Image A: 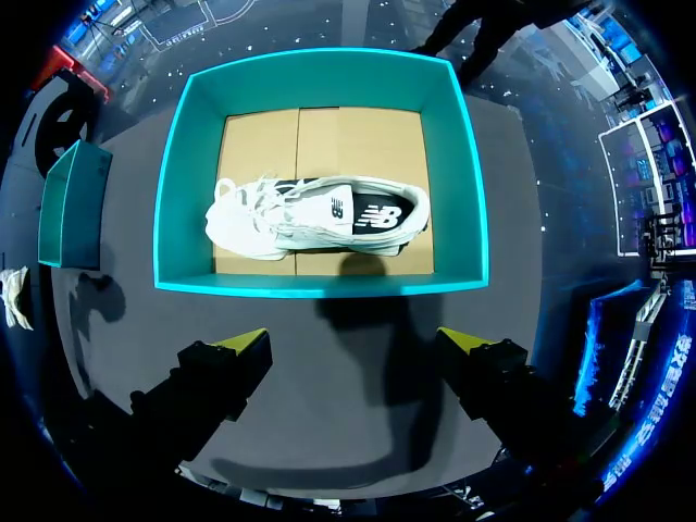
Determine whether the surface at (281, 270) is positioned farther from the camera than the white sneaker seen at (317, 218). Yep.
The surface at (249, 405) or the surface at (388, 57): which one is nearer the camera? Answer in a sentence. For the surface at (249, 405) versus the surface at (388, 57), closer to the camera is the surface at (388, 57).
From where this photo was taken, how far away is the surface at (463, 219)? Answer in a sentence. In camera coordinates, the surface at (463, 219) has a depth of 25.0 cm.
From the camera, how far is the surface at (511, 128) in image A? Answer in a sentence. The camera is separated from the surface at (511, 128) in image A by 37.3 cm.
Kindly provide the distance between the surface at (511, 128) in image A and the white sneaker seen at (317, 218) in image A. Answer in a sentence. As the crow flies, the surface at (511, 128) in image A to the white sneaker seen at (317, 218) in image A is 47.9 cm.
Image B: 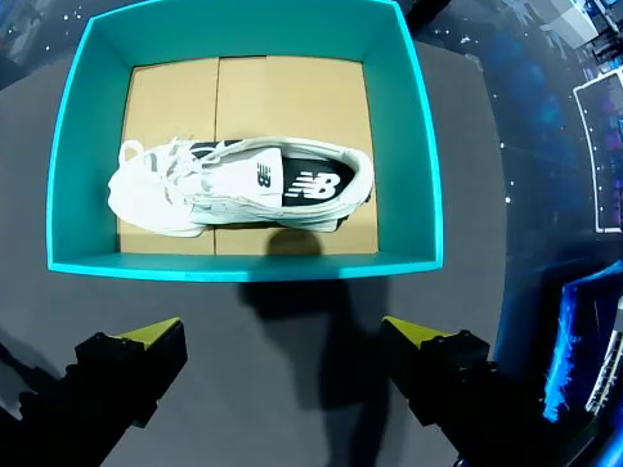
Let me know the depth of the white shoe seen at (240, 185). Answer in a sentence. From the lens, the white shoe seen at (240, 185) is about 23.3 cm away.
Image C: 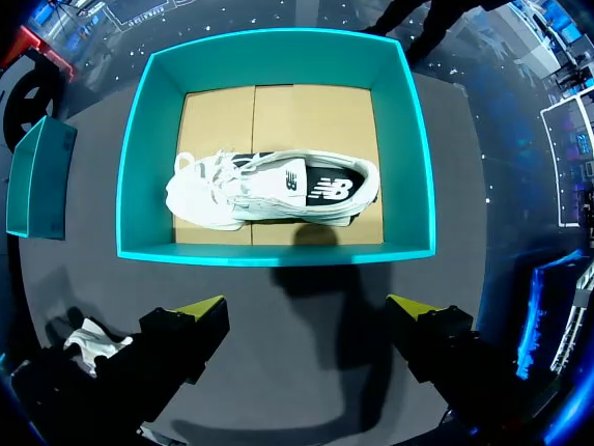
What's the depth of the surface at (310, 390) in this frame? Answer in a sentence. The depth of the surface at (310, 390) is 33.6 cm.
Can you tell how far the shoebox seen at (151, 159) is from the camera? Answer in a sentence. The shoebox seen at (151, 159) lies at roughly 26.7 cm from the camera.
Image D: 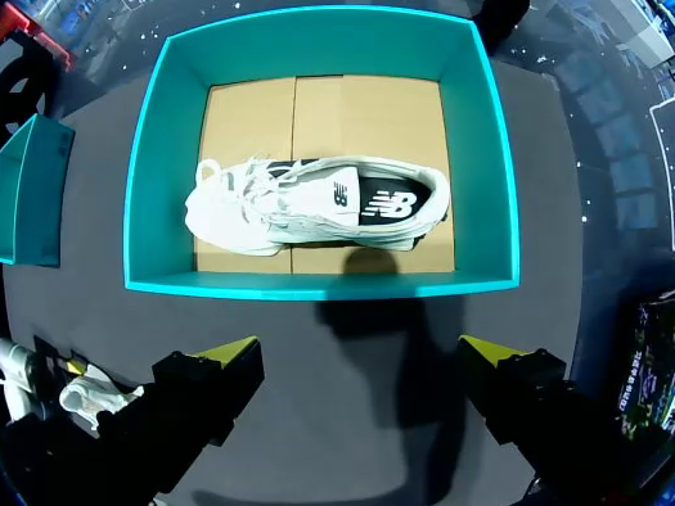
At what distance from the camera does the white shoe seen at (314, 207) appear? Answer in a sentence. The depth of the white shoe seen at (314, 207) is 24.1 cm.
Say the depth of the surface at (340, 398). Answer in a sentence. By my estimate, the surface at (340, 398) is 34.4 cm from the camera.
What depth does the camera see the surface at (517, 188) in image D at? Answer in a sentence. The camera's distance to the surface at (517, 188) in image D comes out to 33.8 cm.
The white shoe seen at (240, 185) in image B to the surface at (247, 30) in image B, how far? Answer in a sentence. Measured in 3D, the distance from the white shoe seen at (240, 185) in image B to the surface at (247, 30) in image B is 21.9 cm.
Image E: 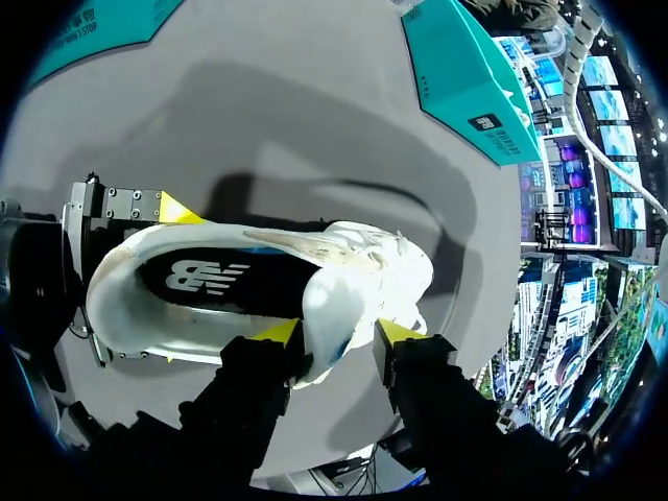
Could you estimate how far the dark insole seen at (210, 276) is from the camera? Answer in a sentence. The depth of the dark insole seen at (210, 276) is 13.0 cm.
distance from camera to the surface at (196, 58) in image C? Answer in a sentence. The photo places the surface at (196, 58) in image C at a depth of 24.3 cm.
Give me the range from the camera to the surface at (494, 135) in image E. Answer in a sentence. Along the camera's viewing axis, the surface at (494, 135) in image E is 32.0 cm out.
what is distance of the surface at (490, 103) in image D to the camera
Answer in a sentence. The surface at (490, 103) in image D sits 20.7 cm from the camera.
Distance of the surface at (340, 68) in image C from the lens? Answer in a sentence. Looking through the camera, the surface at (340, 68) in image C is about 29.0 cm away.
